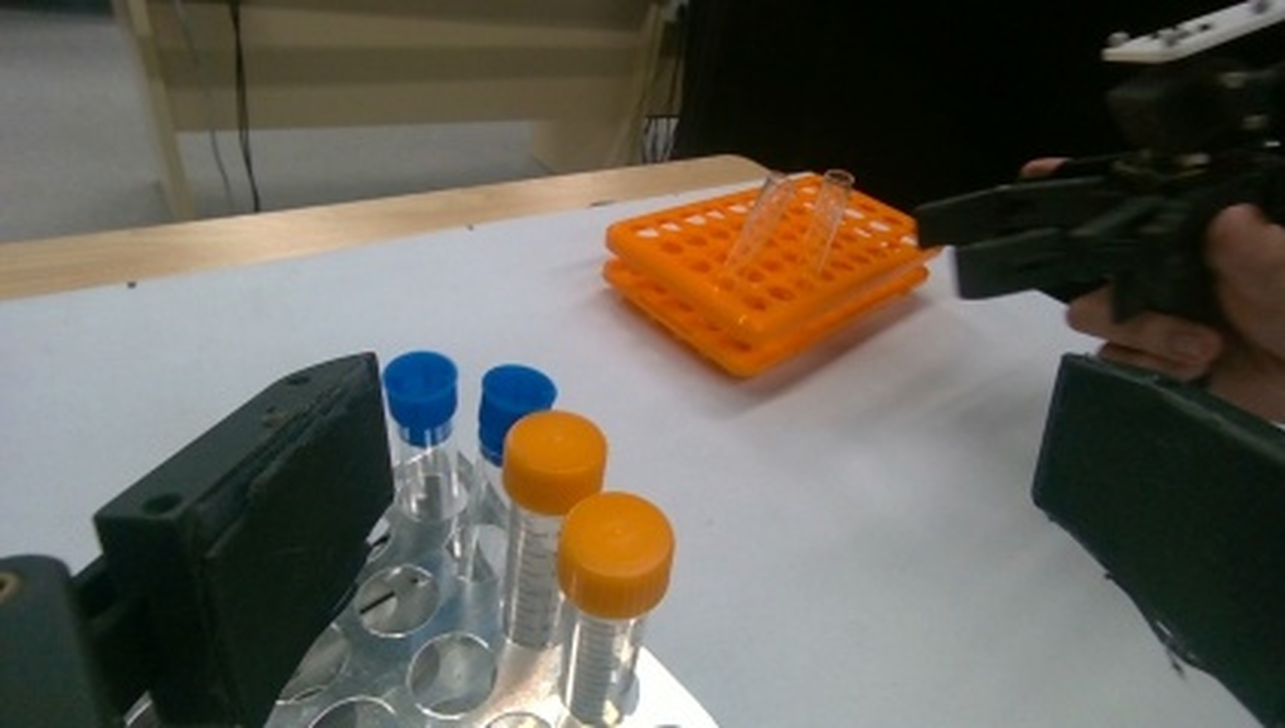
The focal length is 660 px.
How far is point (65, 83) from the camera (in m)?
2.248
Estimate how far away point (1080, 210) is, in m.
0.311
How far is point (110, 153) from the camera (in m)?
1.908
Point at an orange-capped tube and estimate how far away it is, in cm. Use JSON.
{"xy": [616, 535], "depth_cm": 11.4}
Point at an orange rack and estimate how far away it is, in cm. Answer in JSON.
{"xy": [753, 310], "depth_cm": 34.9}
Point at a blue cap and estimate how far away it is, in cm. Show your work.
Location: (422, 374)
Opposite edges: (419, 353), (419, 444)
Apparent size = 444 - 353 = 91 px
Physical size ≈ 2.1 cm
Depth = focal length × physical size / apparent size = 660 × 2.1 / 91 = 15.2 cm
